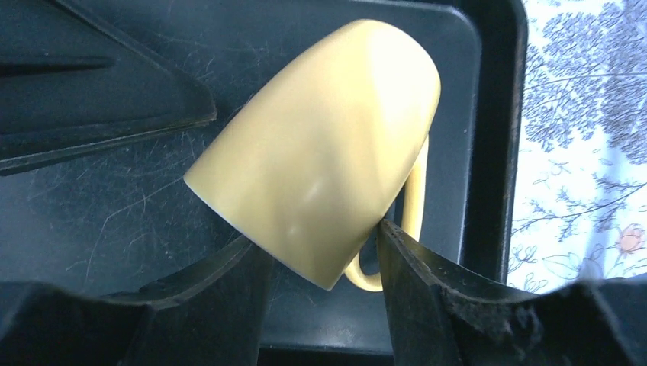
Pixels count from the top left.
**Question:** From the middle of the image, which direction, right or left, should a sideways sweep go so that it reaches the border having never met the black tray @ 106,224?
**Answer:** right

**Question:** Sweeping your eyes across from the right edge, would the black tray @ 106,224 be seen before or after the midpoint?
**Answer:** after

